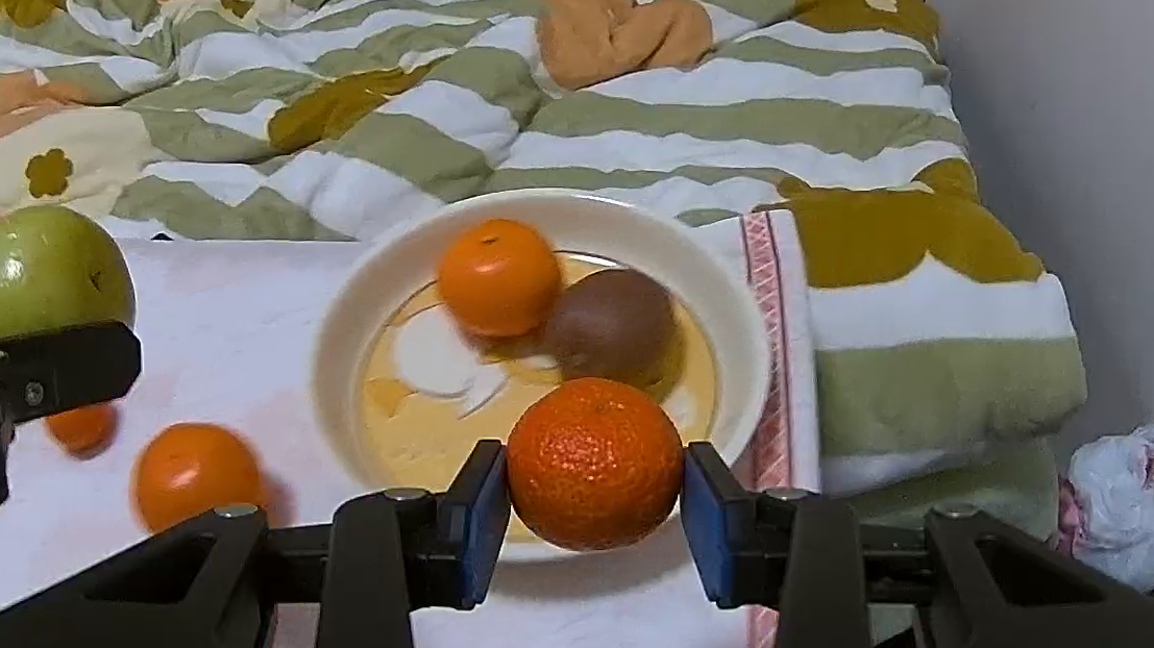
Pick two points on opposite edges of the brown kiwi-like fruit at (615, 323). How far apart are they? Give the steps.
True size ≈ 5.4 cm
Edge pixels: (547, 319), (675, 328)
Apparent size = √((675 - 547)² + (328 - 319)²) = 128 px
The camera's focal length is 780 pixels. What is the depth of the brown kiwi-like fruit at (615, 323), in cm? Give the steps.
Distance = focal length · true size / apparent size = 780 · 5.4 / 128 = 32.9 cm
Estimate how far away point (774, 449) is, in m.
0.32
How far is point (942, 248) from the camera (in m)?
0.52
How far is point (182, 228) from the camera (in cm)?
71.6
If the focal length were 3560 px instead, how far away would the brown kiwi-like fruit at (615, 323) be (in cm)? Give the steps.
Distance = focal length · true size / apparent size = 3560 · 5.4 / 128 = 150.2 cm
